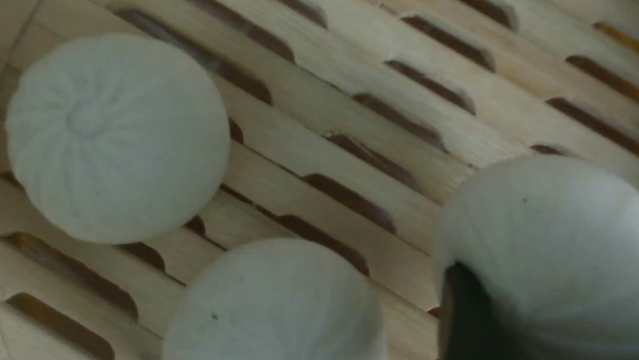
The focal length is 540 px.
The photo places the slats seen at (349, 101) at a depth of 15.4 cm.
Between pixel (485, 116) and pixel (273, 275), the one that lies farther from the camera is pixel (485, 116).
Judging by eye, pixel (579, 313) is 8.9 cm from the camera.
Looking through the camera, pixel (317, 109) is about 15.4 cm away.
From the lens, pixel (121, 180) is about 11.9 cm away.
